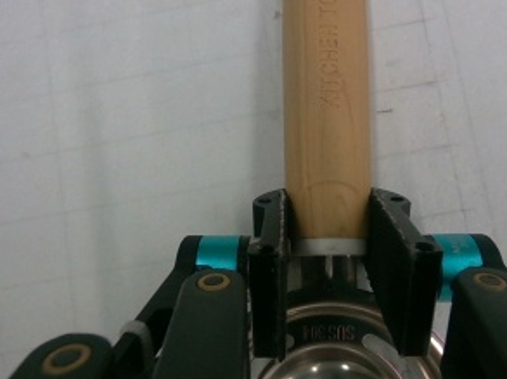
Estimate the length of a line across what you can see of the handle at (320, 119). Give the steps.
Real size ≈ 2.1 cm
Opposite edges: (283, 120), (370, 119)
Size in the image = sqrt((370 - 283)^2 + (120 - 119)^2) = 87 px
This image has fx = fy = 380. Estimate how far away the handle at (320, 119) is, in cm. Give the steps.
Depth = focal length * real size / size in the image = 380 * 2.1 / 87 = 9.2 cm
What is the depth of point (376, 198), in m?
0.085
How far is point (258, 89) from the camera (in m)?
0.114
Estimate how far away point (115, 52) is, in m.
0.119
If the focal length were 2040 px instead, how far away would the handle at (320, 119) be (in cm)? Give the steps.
Depth = focal length * real size / size in the image = 2040 * 2.1 / 87 = 49.2 cm
